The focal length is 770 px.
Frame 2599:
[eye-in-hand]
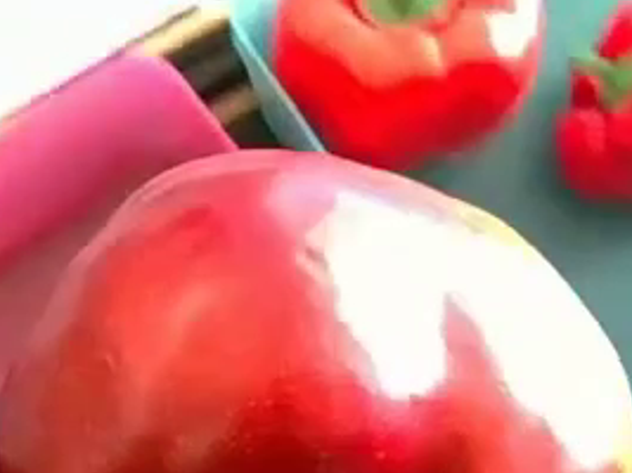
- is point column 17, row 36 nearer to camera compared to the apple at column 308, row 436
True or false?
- false
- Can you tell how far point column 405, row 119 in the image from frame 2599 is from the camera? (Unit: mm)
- 232 mm
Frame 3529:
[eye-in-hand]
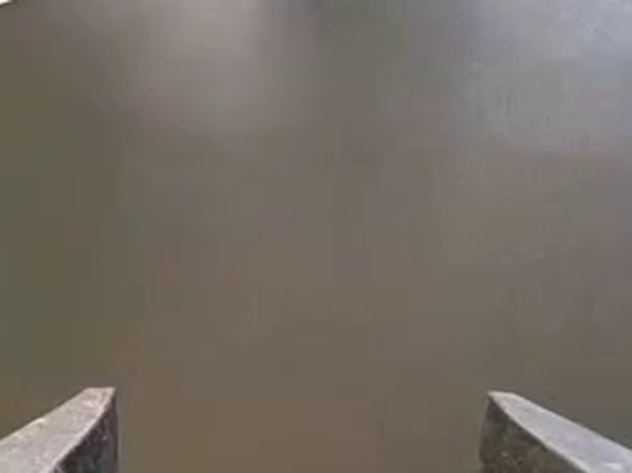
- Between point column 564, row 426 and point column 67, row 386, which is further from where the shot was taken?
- point column 67, row 386
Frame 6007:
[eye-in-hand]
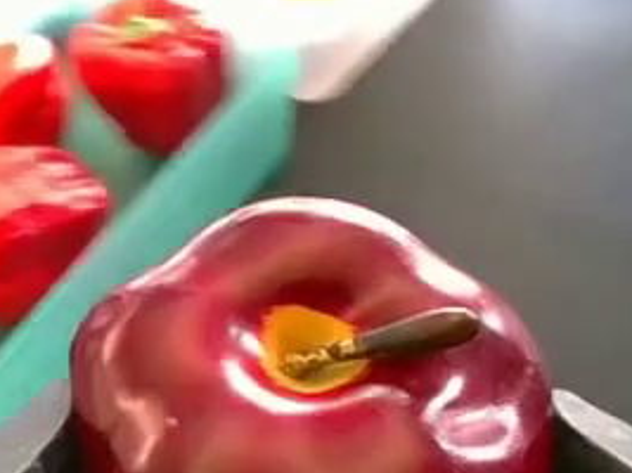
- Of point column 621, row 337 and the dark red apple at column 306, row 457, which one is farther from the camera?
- point column 621, row 337
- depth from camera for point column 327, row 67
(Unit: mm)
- 419 mm
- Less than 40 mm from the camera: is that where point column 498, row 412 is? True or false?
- false
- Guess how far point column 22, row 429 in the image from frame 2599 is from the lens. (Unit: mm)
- 75 mm
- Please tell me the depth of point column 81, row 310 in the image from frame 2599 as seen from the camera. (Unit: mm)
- 74 mm
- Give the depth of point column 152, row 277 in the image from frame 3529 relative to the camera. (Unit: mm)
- 258 mm
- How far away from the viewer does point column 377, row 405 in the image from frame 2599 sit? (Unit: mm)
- 67 mm
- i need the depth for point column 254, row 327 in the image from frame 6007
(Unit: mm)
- 91 mm
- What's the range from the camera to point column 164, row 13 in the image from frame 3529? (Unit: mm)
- 330 mm
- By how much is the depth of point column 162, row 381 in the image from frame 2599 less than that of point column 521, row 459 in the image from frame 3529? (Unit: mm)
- 29 mm
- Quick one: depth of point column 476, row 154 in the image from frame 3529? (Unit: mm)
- 278 mm
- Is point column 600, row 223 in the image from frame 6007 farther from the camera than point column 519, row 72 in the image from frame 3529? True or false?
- true
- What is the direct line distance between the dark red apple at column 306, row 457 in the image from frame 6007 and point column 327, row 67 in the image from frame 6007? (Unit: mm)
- 358 mm
